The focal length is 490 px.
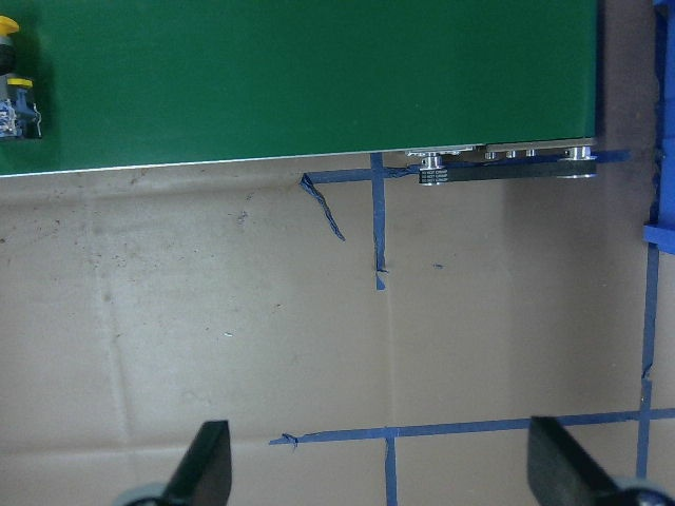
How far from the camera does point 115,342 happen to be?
0.44 meters

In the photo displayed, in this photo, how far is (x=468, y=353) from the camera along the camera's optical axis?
0.45 meters

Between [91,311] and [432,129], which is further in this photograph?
[91,311]

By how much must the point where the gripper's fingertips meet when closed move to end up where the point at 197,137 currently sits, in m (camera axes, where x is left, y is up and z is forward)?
(0.111, 0.139, 0.183)

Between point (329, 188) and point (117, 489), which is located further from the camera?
point (117, 489)

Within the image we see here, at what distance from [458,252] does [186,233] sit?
0.779ft

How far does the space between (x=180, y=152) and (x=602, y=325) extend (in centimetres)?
38.5

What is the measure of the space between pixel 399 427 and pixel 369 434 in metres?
0.03

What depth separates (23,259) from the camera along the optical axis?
431 mm

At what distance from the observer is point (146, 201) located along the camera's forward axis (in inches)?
16.60

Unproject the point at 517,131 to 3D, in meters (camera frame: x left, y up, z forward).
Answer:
(-0.123, 0.085, 0.341)

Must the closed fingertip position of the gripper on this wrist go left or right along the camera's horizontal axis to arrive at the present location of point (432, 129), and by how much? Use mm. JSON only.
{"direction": "right", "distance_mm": 53}

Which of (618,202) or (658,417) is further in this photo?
(658,417)

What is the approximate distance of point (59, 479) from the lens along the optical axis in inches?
18.46

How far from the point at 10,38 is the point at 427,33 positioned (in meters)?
0.29

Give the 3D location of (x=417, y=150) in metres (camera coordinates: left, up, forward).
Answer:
(-0.054, 0.072, 0.345)

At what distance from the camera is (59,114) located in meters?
0.34

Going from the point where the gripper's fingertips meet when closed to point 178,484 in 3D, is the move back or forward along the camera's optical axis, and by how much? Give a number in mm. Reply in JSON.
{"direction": "back", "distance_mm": 49}

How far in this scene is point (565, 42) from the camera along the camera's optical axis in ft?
1.09

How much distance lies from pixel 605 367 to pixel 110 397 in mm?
457

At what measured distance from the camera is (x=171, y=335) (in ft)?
1.45

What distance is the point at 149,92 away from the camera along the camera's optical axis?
340 millimetres

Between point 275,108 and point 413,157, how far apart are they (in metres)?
0.13

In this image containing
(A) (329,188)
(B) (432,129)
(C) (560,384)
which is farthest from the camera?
(C) (560,384)

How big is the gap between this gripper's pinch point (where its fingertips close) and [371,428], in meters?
0.32

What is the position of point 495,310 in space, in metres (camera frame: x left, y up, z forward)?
(-0.139, -0.051, 0.438)

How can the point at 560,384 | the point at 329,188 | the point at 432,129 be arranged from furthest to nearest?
the point at 560,384, the point at 329,188, the point at 432,129
